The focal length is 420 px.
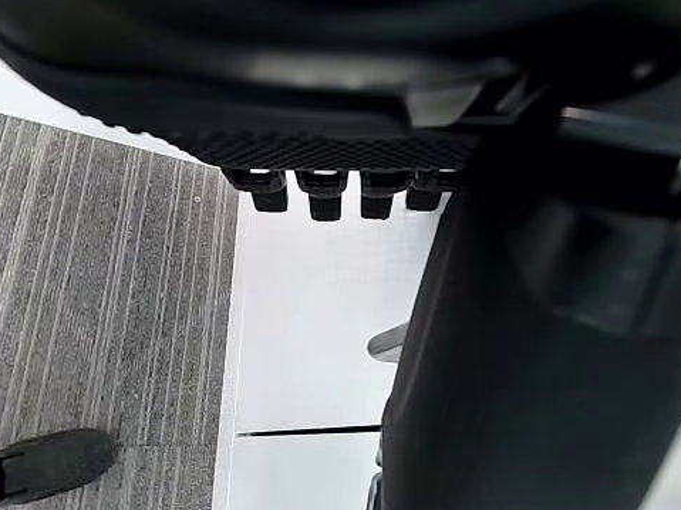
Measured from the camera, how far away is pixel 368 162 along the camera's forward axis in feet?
0.237

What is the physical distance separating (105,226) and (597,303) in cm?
73.1

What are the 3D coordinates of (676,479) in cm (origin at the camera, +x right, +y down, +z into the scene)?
(9.2, 6.2, 11.1)

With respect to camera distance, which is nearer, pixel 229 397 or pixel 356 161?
pixel 356 161

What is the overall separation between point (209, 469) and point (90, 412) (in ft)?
0.591

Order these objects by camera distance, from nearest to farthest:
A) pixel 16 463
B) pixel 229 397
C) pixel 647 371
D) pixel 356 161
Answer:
1. pixel 647 371
2. pixel 356 161
3. pixel 16 463
4. pixel 229 397

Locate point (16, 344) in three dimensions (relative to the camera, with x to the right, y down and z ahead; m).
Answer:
(-0.426, 0.118, 0.557)

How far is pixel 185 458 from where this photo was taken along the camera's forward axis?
58.9 cm

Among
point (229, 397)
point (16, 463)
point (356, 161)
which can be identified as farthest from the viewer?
point (229, 397)

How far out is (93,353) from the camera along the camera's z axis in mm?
590

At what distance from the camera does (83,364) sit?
22.82 inches

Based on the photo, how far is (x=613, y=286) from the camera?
0.129 feet

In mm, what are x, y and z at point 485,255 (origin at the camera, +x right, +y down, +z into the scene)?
(16, 0, 45)

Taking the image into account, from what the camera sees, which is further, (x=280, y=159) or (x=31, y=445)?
(x=31, y=445)

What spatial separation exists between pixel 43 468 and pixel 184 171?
18.95 inches

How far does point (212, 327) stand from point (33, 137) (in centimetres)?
39.4

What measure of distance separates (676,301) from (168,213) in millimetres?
745

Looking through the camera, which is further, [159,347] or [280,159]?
[159,347]

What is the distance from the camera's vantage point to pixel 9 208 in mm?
613

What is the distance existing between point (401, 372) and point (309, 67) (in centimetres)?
4.0

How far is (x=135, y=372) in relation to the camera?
602mm

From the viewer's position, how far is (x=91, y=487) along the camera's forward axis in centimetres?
52.9

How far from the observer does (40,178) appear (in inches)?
25.41
